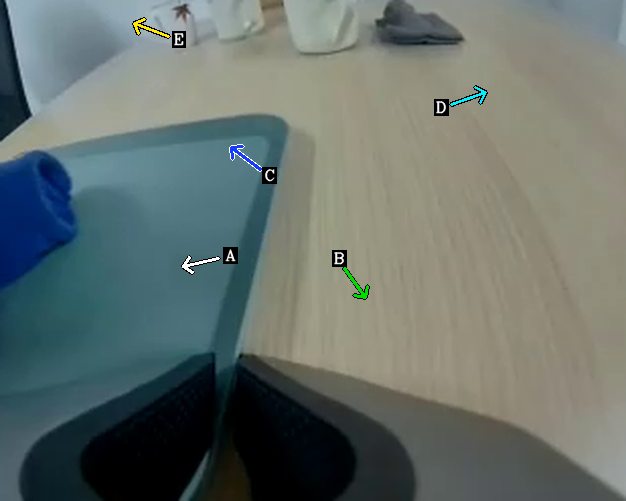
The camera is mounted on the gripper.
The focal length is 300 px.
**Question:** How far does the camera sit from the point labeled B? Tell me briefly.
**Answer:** The point labeled B sits about 12.6 cm away.

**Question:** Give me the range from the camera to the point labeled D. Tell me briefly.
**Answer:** Its depth is about 22.0 cm.

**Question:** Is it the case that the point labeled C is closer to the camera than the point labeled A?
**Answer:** Nope

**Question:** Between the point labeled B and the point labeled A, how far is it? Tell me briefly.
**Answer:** approx 8.6 cm

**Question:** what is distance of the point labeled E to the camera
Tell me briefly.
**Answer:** Approximately 68.0 cm.

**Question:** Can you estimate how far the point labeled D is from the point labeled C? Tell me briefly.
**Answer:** Roughly 20.5 cm in a straight line.

